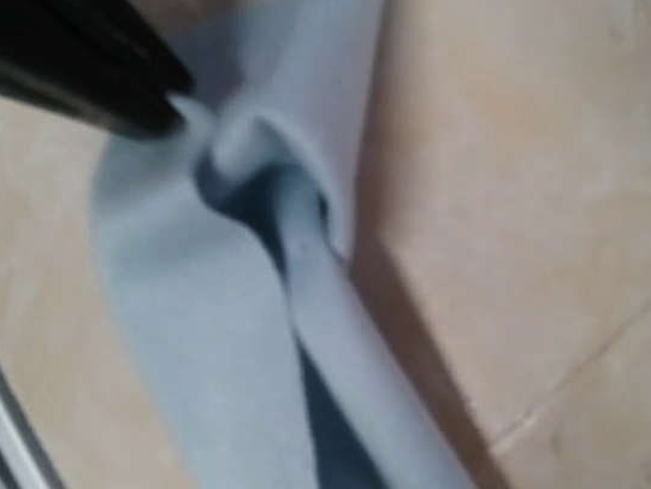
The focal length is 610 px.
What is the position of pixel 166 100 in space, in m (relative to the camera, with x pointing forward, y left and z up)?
(0.102, 0.027, 0.025)

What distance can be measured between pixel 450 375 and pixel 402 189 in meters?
0.032

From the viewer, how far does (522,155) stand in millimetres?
94

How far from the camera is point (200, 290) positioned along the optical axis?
104mm

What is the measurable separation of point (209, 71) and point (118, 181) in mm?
28

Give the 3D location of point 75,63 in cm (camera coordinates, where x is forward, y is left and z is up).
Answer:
(8.6, 3.7, 2.7)

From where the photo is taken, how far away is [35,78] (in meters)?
0.084

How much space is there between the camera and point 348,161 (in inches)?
3.62

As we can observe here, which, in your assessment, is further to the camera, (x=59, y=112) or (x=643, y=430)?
(x=59, y=112)

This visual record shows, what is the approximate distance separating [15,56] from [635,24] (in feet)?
0.302

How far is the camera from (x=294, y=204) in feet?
0.325

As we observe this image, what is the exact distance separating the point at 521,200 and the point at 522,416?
34 millimetres

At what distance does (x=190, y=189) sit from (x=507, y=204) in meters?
0.050

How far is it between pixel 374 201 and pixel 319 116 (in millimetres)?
22

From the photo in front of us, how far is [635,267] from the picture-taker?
0.086m

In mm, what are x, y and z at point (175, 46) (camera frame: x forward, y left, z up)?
(124, 32, 42)

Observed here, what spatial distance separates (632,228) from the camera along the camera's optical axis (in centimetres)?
8.6

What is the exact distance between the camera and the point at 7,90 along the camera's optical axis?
0.102 meters

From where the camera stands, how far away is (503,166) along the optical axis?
3.75 inches
